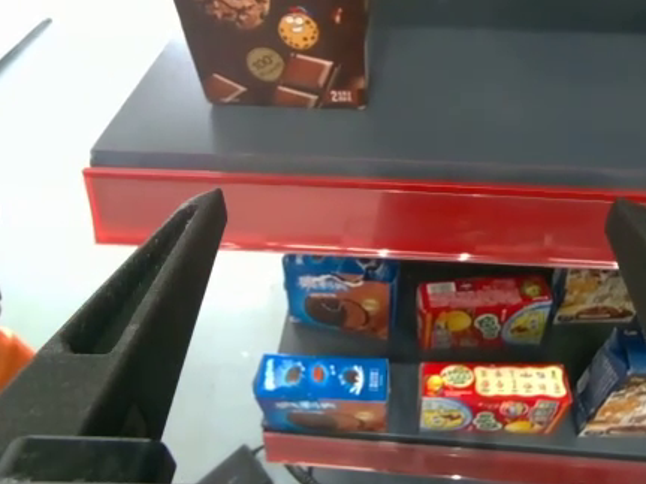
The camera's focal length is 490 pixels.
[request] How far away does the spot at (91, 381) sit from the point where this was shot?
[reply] 78 mm
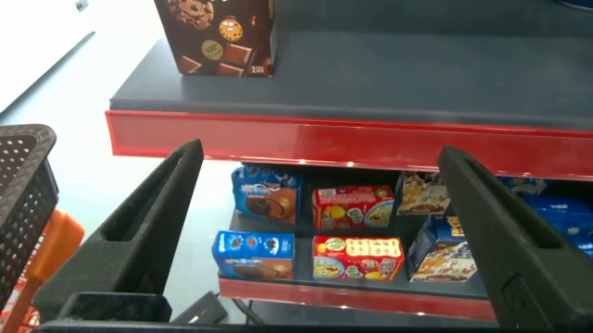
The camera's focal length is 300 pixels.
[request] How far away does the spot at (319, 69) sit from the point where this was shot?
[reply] 281 mm
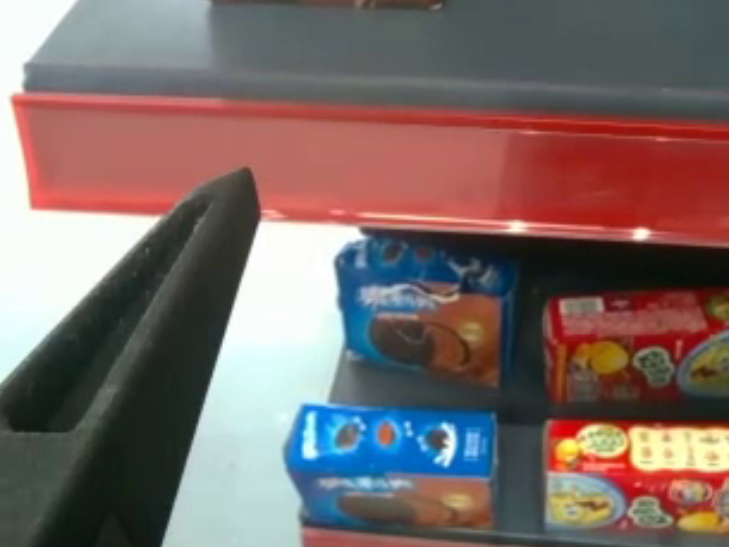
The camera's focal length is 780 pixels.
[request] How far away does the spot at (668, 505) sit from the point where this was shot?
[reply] 490 mm
